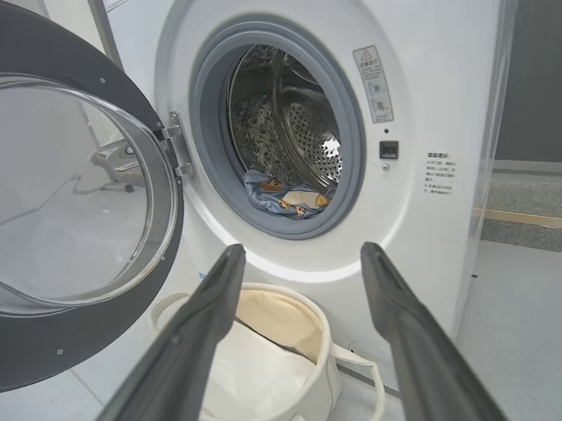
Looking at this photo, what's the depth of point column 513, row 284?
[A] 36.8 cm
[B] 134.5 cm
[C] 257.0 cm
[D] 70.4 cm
[D]
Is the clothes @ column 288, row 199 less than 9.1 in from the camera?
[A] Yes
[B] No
[B]
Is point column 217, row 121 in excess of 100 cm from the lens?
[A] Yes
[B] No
[B]
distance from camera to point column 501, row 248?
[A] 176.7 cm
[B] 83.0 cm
[B]
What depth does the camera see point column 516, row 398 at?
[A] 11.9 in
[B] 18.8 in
[B]
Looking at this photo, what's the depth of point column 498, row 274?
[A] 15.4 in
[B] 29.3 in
[B]
